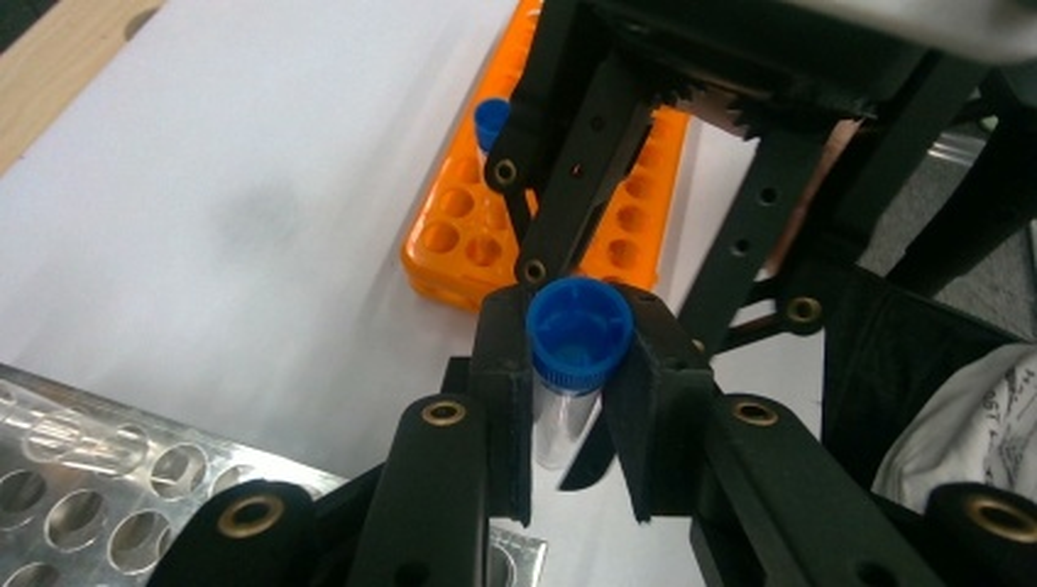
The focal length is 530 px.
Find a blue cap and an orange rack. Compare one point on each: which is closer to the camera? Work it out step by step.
Blue cap: pixel (578, 319), depth ≈ 9.5 cm
Orange rack: pixel (458, 253), depth ≈ 26.2 cm
Compare the depths: 9.5 < 26.2
Closer to the camera: blue cap
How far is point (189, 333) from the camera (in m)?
0.286
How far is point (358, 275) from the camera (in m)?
0.308
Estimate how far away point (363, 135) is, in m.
0.351
